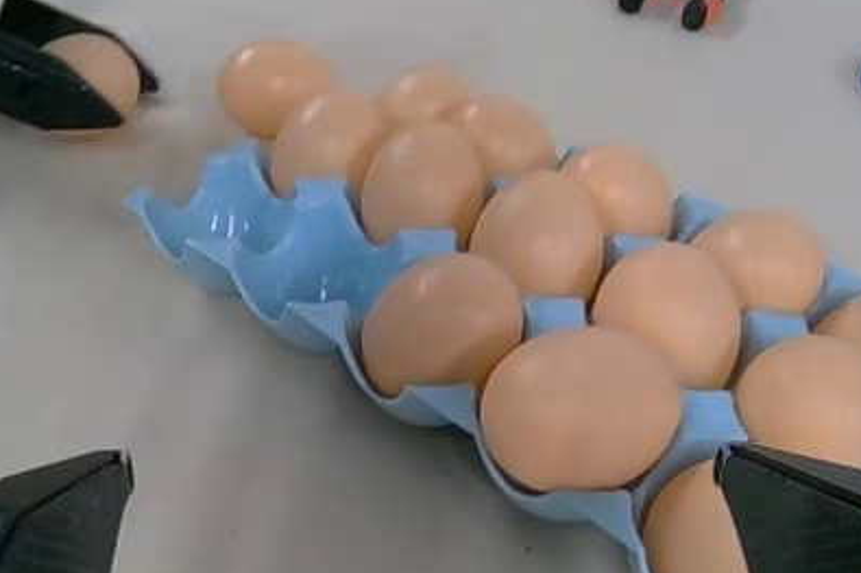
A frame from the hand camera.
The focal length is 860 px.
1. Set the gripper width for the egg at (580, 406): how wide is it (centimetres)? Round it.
5 centimetres or so.
